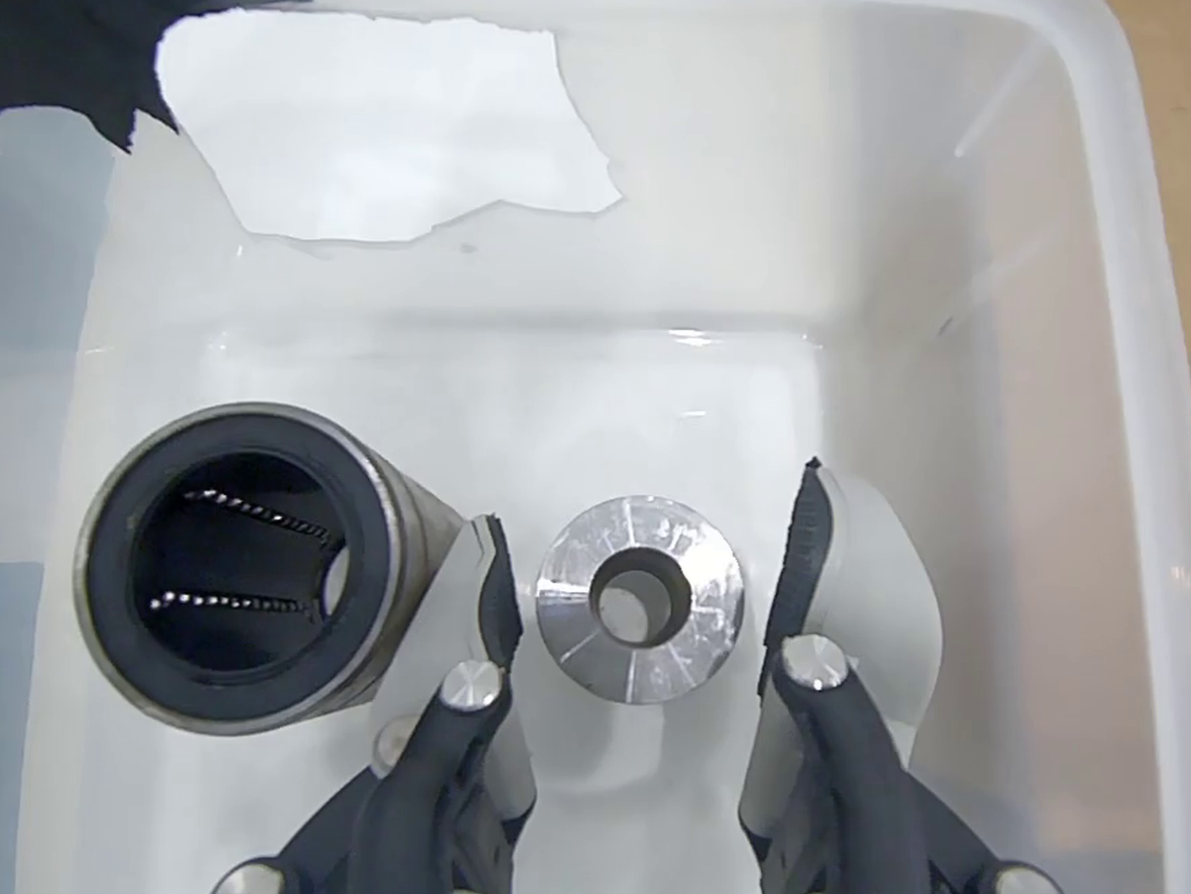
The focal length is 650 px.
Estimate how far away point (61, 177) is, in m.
0.127
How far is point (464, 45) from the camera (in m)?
0.097
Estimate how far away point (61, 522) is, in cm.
16.2
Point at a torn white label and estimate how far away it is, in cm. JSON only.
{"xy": [327, 122], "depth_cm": 11.1}
